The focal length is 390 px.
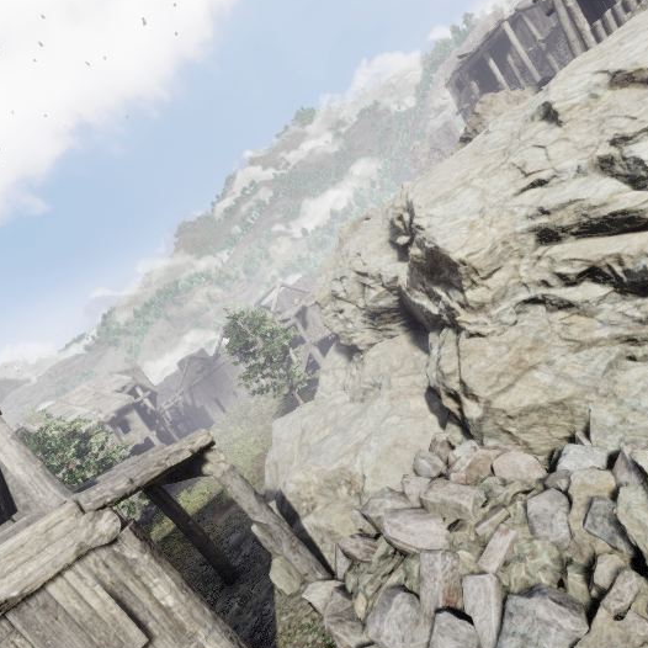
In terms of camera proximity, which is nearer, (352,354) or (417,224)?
(417,224)

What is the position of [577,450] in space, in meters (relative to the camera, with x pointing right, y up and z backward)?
(4.01, -2.00, -6.13)

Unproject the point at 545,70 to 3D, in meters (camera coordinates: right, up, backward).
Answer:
(16.88, 19.28, -29.83)

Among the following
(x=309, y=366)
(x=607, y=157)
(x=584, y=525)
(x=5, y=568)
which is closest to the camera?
(x=584, y=525)

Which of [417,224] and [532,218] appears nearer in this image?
[532,218]

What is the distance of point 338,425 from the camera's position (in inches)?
520

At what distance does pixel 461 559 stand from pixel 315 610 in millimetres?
3850

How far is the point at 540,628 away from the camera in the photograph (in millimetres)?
4459

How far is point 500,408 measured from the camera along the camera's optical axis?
7.15 meters

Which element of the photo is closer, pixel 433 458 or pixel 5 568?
pixel 5 568

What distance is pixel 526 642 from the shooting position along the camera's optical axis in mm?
4427

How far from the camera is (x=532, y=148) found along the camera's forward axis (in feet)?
24.7

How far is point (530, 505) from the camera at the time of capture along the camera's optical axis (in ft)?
18.6

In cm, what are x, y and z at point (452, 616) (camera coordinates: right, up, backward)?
(171, -387, -516)

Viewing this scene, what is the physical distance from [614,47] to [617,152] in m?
2.67

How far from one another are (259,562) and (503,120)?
13287mm

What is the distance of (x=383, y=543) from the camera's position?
7.68m

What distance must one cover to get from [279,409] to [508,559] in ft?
83.6

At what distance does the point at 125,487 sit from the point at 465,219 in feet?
25.8

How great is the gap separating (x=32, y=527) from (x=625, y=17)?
50.0 feet

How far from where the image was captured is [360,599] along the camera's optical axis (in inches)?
274

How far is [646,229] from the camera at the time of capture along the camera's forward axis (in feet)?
20.3

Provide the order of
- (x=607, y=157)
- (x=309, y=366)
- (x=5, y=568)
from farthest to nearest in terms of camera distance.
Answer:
1. (x=309, y=366)
2. (x=607, y=157)
3. (x=5, y=568)
